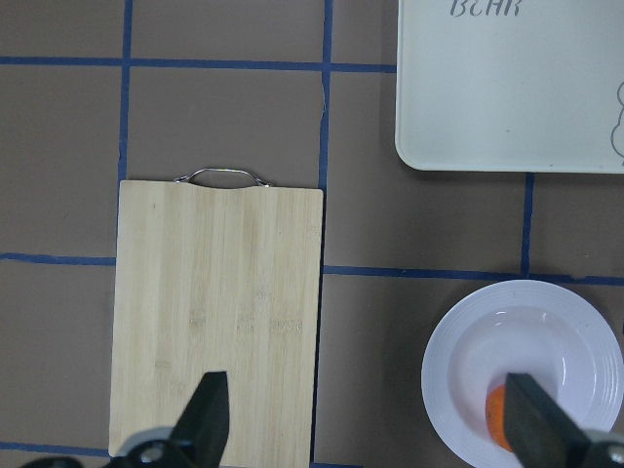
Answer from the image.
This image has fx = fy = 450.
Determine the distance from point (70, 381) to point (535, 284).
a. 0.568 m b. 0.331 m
a.
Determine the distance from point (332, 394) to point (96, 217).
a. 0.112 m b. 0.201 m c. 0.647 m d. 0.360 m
d.
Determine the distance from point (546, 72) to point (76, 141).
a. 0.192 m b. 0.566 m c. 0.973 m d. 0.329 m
b.
